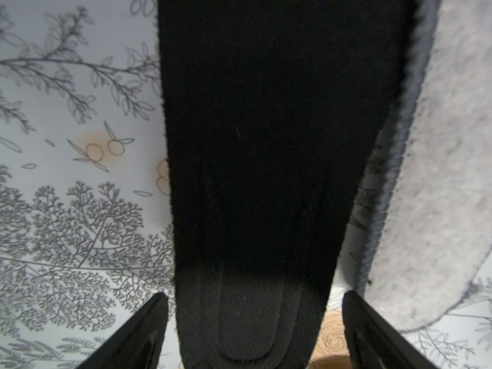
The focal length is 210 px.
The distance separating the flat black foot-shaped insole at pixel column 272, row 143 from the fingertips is 6.7 centimeters.
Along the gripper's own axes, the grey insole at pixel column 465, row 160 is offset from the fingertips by 7.3 centimeters to the right, 6.2 centimeters up and 0.4 centimeters forward.
